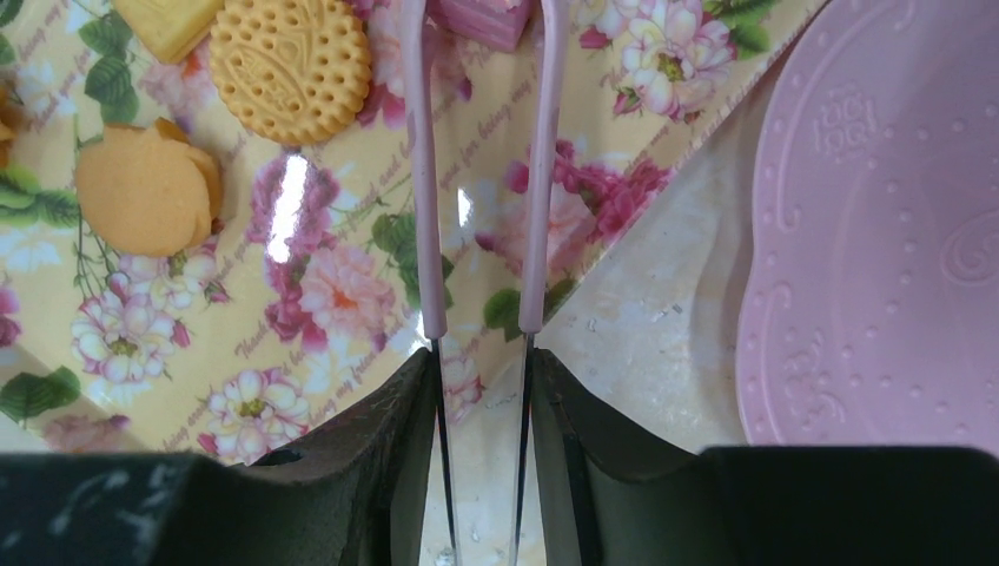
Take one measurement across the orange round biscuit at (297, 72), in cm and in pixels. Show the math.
Actual size ≈ 4.7 cm
Endpoints: (212, 72), (370, 72)
Size in the image = 370 - 212 = 158 px
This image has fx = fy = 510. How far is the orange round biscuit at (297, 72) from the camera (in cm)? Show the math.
Distance from the camera = focal length * actual size / size in the image = 510 * 4.7 / 158 = 15.2 cm
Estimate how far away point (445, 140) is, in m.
0.159
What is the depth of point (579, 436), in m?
0.082
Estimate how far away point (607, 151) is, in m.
0.157
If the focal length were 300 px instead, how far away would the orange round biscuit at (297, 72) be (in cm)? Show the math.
Distance from the camera = focal length * actual size / size in the image = 300 * 4.7 / 158 = 8.9 cm
